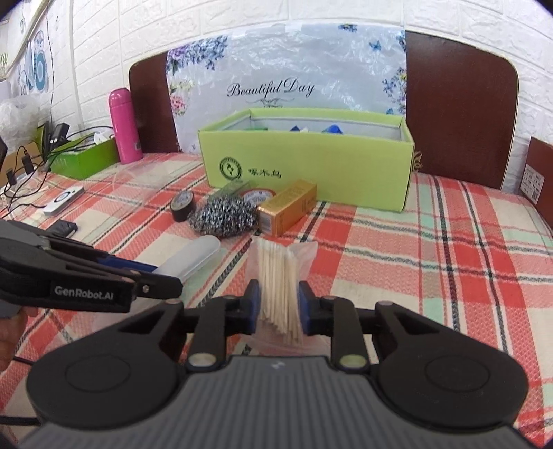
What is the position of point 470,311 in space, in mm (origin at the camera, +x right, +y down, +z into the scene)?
(164, 75, 163)

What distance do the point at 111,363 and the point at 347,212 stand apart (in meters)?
0.284

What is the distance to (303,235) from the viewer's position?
0.267 metres

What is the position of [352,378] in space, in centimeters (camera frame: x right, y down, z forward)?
(1.7, 3.6, 5.0)

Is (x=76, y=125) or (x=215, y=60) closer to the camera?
(x=215, y=60)

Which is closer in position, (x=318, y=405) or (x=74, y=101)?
(x=318, y=405)

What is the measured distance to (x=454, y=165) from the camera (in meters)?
0.358

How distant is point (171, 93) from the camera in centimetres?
49.0

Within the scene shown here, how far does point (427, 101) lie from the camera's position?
32.7 cm

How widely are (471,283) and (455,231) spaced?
81mm

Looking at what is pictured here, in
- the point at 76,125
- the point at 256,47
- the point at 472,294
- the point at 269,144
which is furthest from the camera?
the point at 76,125

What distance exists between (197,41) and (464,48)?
0.499m

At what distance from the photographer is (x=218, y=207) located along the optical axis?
25.8 centimetres

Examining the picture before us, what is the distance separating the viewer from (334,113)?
393mm

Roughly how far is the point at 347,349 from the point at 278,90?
0.444 m

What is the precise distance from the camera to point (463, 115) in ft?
1.016

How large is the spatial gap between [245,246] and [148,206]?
18.7 centimetres

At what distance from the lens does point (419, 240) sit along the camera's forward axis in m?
0.246

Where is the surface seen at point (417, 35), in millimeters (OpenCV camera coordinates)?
(219, -294, 276)

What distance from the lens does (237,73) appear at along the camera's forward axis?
42.0 centimetres

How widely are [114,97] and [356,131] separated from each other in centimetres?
55.6

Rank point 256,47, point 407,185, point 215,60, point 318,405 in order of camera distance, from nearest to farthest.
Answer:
point 318,405
point 407,185
point 256,47
point 215,60

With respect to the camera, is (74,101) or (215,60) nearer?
(215,60)
